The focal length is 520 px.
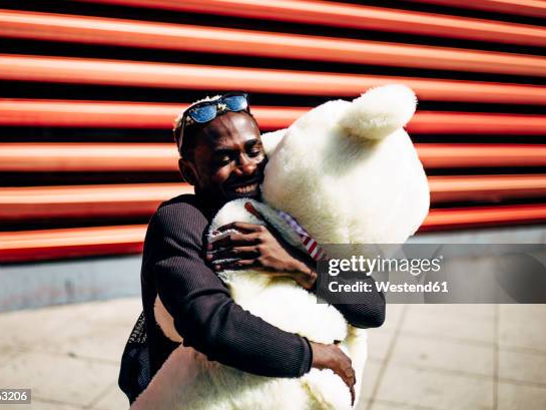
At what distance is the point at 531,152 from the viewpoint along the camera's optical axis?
588 cm

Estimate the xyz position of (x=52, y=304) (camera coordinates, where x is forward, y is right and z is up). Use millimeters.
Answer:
(4246, -1819, -818)

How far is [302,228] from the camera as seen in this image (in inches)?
49.0

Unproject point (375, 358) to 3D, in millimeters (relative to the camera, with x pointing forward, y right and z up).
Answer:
(3718, 727, -1093)

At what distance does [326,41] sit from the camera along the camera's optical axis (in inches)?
188

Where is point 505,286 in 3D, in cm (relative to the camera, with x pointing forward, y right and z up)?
(529, 234, -82)

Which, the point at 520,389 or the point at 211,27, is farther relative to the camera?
the point at 211,27

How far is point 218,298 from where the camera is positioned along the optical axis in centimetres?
113

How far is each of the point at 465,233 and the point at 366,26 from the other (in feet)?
7.85

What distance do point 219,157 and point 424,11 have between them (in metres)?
4.61

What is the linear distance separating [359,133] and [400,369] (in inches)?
110

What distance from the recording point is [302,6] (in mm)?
4605

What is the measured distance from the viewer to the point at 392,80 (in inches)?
203

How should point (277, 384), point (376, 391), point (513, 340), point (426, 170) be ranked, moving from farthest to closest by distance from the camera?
1. point (426, 170)
2. point (513, 340)
3. point (376, 391)
4. point (277, 384)

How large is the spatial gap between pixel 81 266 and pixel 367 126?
3.65m

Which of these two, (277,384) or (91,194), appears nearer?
(277,384)

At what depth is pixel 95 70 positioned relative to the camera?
4.04 m

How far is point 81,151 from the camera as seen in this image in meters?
4.14

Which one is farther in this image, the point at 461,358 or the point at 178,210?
the point at 461,358

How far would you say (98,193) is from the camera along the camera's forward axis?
13.9ft

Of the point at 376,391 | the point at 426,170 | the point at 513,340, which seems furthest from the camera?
the point at 426,170

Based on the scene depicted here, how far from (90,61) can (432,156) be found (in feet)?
11.1

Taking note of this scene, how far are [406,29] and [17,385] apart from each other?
4476 millimetres
